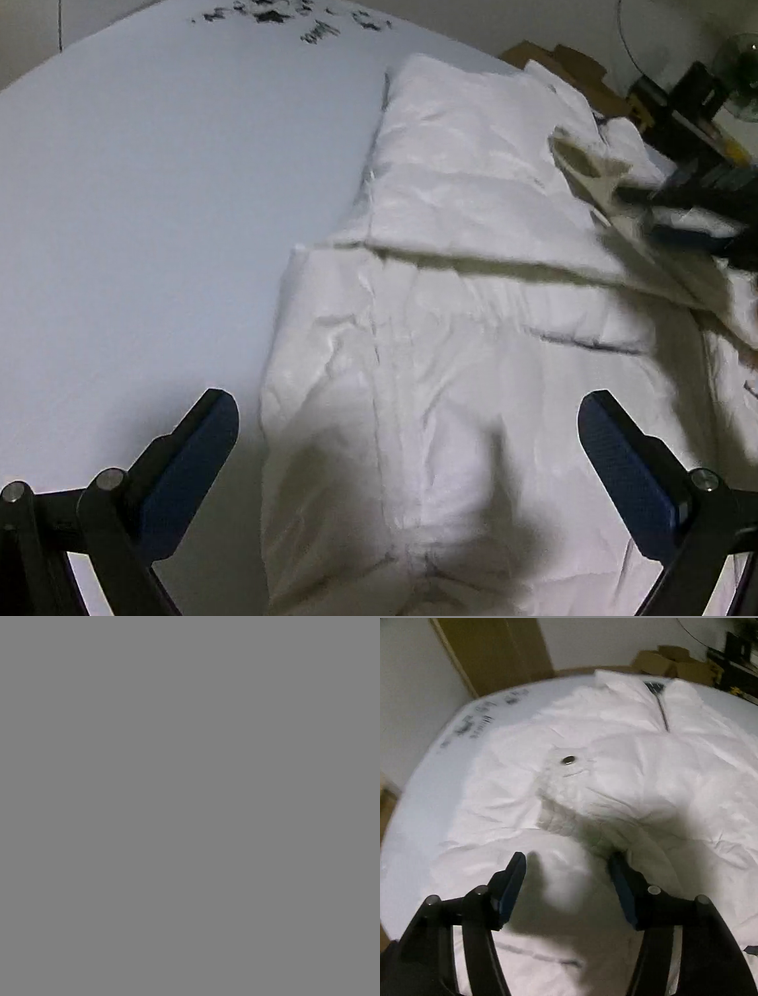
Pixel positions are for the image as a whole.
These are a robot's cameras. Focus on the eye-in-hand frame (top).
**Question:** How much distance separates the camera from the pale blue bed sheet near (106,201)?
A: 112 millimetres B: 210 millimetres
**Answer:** B

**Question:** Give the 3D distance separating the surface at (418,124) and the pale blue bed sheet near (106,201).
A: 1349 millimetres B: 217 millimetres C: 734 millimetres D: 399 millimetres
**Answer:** B

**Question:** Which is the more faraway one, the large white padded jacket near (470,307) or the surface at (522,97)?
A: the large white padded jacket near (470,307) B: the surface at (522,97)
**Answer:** B

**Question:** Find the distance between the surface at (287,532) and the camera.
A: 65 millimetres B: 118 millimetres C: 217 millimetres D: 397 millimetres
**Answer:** B

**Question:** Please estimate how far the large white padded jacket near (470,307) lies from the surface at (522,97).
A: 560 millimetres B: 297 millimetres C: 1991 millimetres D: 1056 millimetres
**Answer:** B

